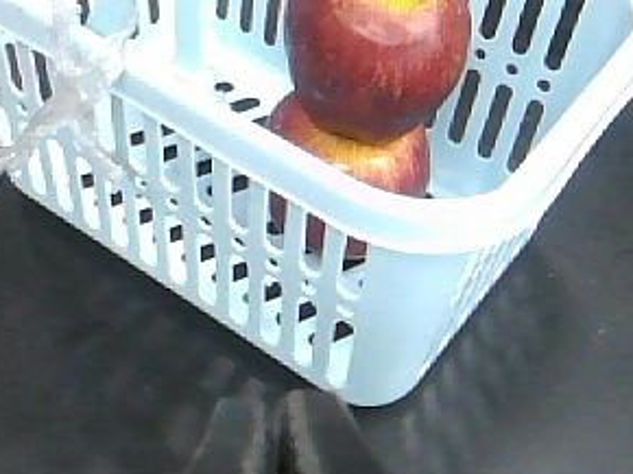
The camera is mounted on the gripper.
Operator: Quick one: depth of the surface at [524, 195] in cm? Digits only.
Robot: 33.3
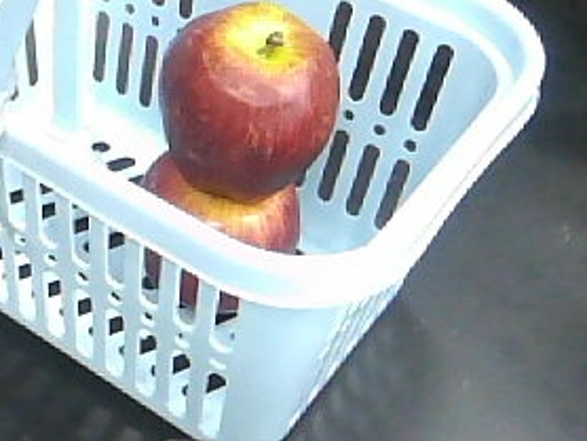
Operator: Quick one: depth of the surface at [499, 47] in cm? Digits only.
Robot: 43.5
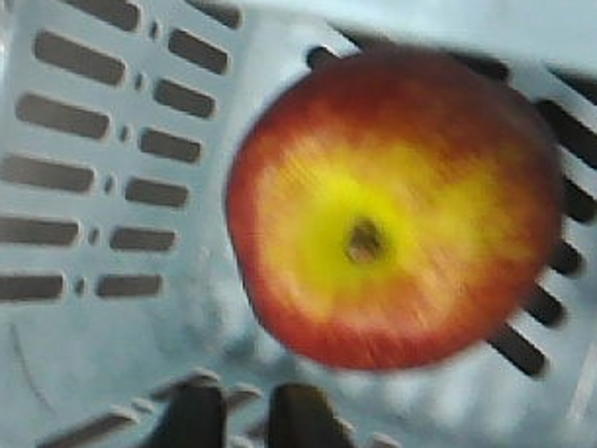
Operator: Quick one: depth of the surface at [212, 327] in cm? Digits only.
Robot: 34.4
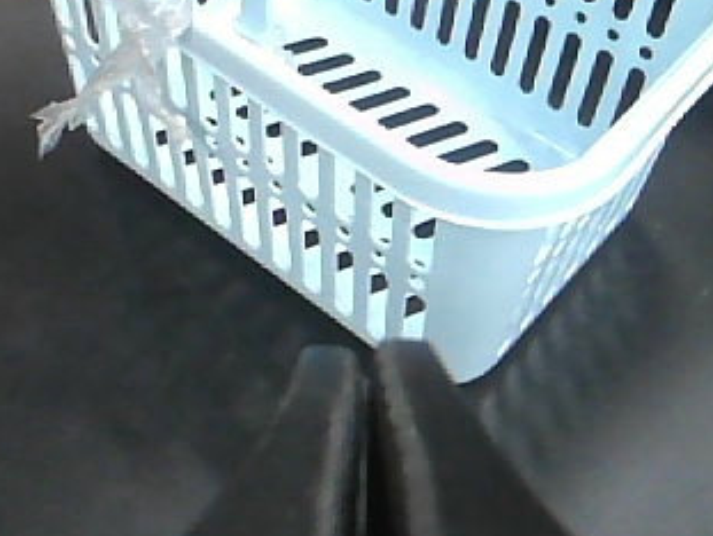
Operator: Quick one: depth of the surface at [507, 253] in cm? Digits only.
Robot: 36.9
